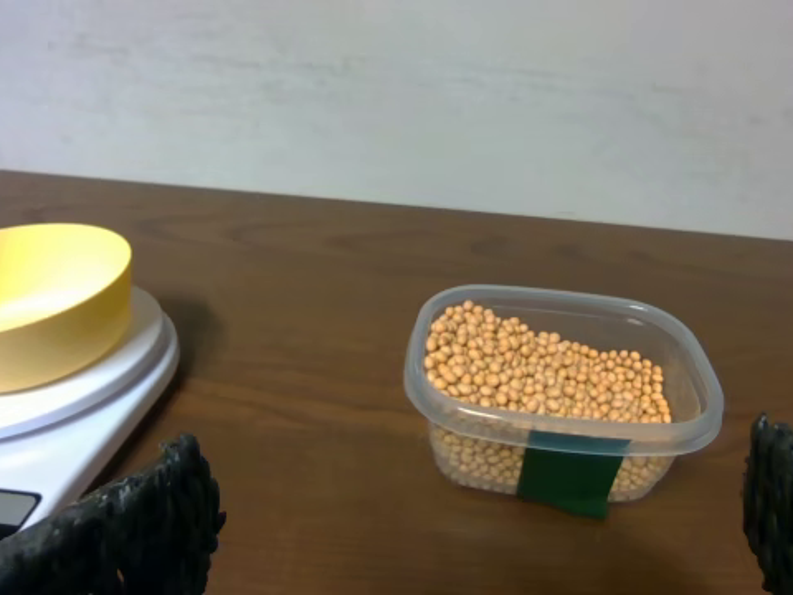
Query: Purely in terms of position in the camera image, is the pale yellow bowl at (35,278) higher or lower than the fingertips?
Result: In the camera image, the pale yellow bowl at (35,278) appears higher than the fingertips.
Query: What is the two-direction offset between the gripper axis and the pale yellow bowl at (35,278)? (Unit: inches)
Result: Aligning the claw with the pale yellow bowl at (35,278) in the gripper frame takes 10.5 in left and 2.2 in down.
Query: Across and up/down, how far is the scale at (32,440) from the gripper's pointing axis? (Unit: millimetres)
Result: The alignment correction needed for the scale at (32,440) in the tool frame is 219 mm left and 107 mm down.
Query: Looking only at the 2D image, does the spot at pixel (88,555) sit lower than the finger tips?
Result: Yes.
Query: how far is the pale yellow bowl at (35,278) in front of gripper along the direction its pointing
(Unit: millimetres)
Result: Depth-wise, along the approach, the pale yellow bowl at (35,278) lies in front of the fingers by 227 mm.
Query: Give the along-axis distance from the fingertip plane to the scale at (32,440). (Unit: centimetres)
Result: The forward distance from the fingertips along the gripper's axis to the scale at (32,440) is 13.9 cm.
